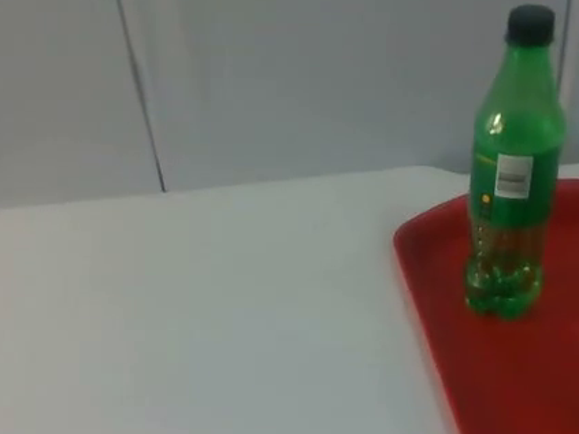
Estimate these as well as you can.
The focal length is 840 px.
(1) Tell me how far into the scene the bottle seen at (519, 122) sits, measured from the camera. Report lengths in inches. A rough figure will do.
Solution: 22
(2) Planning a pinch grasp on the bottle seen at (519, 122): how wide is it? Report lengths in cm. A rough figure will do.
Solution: 6
